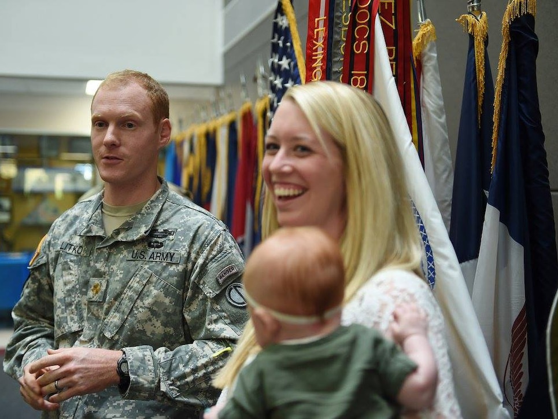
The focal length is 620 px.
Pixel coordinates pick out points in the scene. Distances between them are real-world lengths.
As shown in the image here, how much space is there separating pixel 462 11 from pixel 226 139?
8.46 feet

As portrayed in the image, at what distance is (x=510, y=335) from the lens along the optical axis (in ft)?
5.60

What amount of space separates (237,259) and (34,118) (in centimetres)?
574

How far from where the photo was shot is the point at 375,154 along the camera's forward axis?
104 cm

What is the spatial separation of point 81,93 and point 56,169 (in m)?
0.93

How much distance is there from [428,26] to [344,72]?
325 mm

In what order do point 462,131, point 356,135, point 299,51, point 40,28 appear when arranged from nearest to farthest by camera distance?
point 356,135 < point 462,131 < point 299,51 < point 40,28

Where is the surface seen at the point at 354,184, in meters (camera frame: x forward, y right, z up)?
(1.05, 0.13, 0.04)

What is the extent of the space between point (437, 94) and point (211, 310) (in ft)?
3.41

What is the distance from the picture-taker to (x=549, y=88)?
209 centimetres

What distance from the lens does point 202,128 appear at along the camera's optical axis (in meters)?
5.51

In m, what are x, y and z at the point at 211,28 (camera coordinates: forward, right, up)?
(5.80, -0.64, 1.71)

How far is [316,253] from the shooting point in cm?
83

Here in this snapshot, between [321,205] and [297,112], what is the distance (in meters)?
0.17

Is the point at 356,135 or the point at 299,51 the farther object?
the point at 299,51

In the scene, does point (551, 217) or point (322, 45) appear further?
point (322, 45)

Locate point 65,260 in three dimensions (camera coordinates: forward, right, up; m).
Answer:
(1.83, -0.64, -0.15)

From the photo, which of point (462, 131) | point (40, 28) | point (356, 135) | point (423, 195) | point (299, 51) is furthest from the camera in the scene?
point (40, 28)

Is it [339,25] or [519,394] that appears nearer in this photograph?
[519,394]

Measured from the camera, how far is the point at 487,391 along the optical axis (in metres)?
1.42

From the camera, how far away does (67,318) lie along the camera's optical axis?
178 cm

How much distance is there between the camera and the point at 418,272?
3.42 ft

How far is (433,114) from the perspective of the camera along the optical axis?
204cm
